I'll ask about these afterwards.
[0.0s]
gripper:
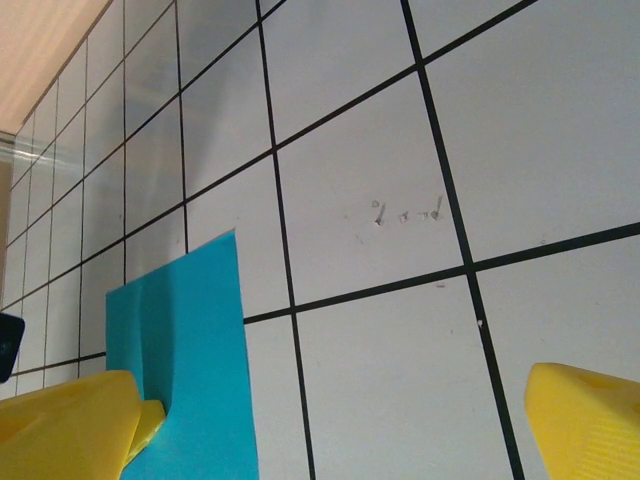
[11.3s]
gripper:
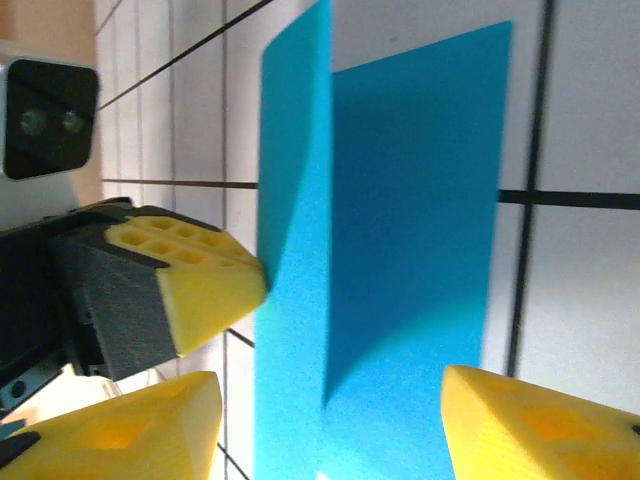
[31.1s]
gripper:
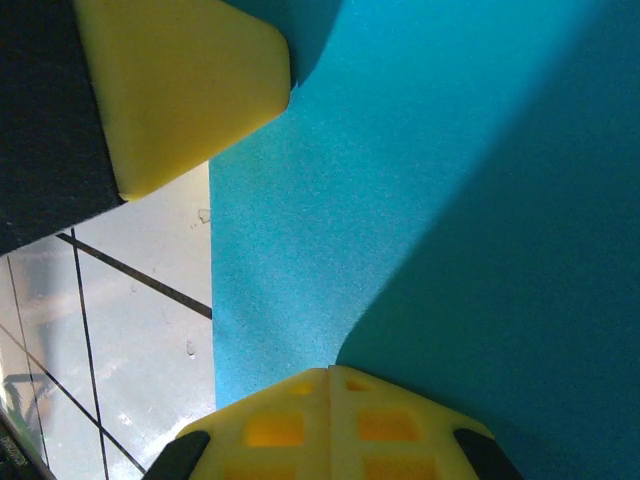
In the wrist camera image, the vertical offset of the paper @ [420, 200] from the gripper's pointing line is 1.9 inches up.
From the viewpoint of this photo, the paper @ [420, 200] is 2.8 inches away.
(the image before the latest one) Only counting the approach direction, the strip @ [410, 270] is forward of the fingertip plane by 2.4 inches.
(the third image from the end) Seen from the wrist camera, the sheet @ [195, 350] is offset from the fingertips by 3.5 inches to the left.
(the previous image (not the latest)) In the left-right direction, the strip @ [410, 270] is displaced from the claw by 1.3 inches to the right.
